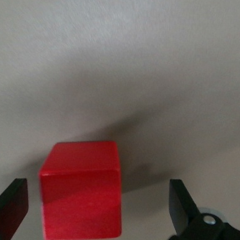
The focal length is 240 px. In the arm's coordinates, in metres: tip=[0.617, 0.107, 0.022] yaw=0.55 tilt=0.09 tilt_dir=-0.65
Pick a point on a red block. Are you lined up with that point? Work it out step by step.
Red block: at (80, 189)
Where the gripper would land: (99, 184)
Offset right in the image ~ -0.010 m
Offset up in the image ~ 0.010 m, ignoring height (the point only appears below the landing spot because of the viewpoint)
Image right, in the arm's axes = (cos(yaw), sin(yaw)) = (cos(0.55), sin(0.55)) = (0.853, 0.523)
Image up, in the arm's axes = (-sin(yaw), cos(yaw)) = (-0.523, 0.853)
Move = offset right * image right + offset up * image up = -0.010 * (0.853, 0.523) + 0.010 * (-0.523, 0.853) = (-0.014, 0.003) m
New position = tip + move = (0.617, 0.107) + (-0.014, 0.003) = (0.603, 0.110) m
Distance to move = sqrt((-0.014)**2 + 0.003**2) = 0.014 m
Lined up (within 0.02 m)? 0.014 < 0.02, so yes
